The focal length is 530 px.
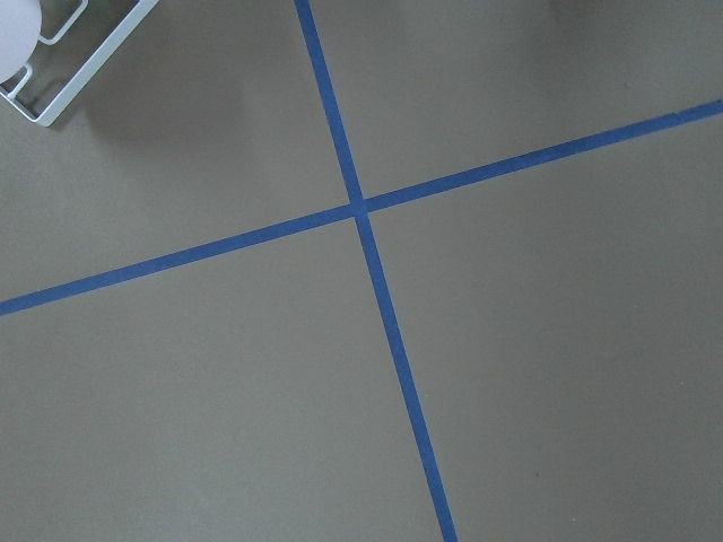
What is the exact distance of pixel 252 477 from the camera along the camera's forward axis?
1.260ft

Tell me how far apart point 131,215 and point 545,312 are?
30.6 centimetres

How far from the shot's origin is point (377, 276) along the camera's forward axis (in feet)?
1.238

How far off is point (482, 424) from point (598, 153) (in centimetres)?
20.9

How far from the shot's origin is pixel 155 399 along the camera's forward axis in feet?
1.265

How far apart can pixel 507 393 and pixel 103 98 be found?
36.2 cm

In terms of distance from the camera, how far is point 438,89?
0.372 meters

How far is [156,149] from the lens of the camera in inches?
14.99

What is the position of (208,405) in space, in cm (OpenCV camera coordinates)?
(-11.2, 9.6, 38.4)

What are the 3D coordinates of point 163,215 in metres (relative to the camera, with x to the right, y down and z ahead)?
(-0.144, -0.043, 0.382)

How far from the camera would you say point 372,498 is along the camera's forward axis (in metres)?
0.381

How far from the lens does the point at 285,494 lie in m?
0.384

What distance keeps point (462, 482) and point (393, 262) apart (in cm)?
16.6

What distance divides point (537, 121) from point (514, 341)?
6.17 inches

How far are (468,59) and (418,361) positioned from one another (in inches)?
8.58

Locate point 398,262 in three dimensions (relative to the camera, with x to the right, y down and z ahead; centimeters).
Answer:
(2.6, -0.8, 37.7)

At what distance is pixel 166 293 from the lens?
38.3cm

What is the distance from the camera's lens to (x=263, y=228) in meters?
0.379
